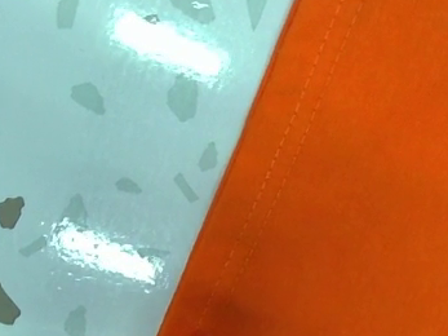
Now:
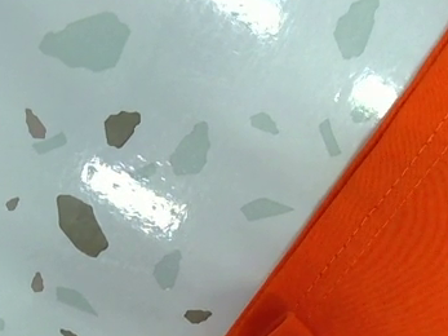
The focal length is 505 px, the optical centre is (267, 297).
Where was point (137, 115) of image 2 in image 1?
[21, 199]
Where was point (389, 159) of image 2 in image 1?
[239, 195]
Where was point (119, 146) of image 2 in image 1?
[11, 227]
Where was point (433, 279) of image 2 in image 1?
[305, 289]
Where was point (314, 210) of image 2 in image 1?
[188, 249]
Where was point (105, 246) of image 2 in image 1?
[18, 313]
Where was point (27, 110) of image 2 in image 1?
out of view
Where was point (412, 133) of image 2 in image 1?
[253, 171]
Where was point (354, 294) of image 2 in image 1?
[240, 314]
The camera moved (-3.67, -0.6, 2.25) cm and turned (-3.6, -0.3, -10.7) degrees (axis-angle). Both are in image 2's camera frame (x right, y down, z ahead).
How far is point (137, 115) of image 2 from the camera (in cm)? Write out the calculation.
Same point in image 1: (21, 199)
Lens distortion: small
Corrected for the turn = (21, 199) rotated by (3.6, 0.3, 10.7) degrees = (46, 121)
Disparity in x = 46 - 137 = -91 px
Pixels from centre = 46 - 267 = -221 px
Depth = (focal length · move right - pixels from centre · move ahead) / disparity = (505 · (-3.67) - (-221) · 2.25) / (-91) = (-1853.35 - (-497.25)) / (-91) = -1356.1 / (-91) = 14.9 cm
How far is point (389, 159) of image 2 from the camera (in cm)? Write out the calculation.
Same point in image 1: (239, 195)
Lens distortion: small
Corrected for the turn = (239, 195) rotated by (3.6, 0.3, 10.7) degrees = (264, 158)
Disparity in x = 264 - 389 = -125 px
Pixels from centre = 264 - 267 = -3 px
Depth = (focal length · move right - pixels from centre · move ahead) / disparity = (505 · (-3.67) - (-3) · 2.25) / (-125) = (-1853.35 - (-6.75)) / (-125) = -1846.6 / (-125) = 14.8 cm
